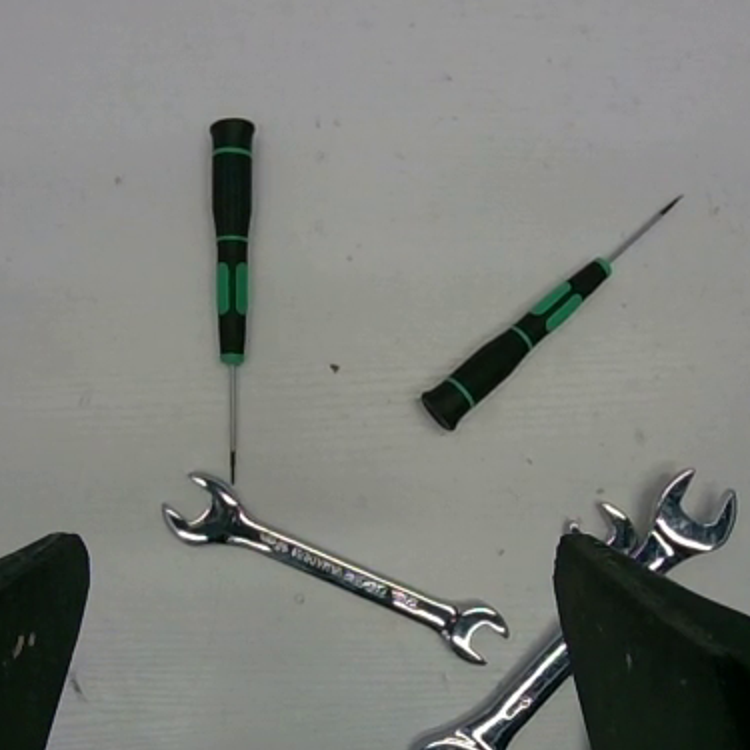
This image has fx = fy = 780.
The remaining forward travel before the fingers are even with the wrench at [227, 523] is 101 millimetres.
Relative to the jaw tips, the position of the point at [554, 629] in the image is lower.
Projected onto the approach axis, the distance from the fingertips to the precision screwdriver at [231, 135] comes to 218 millimetres.
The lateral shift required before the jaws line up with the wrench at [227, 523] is 44 millimetres left.
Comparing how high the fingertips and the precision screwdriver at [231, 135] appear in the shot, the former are lower.
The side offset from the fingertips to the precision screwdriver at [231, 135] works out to 41 millimetres left.
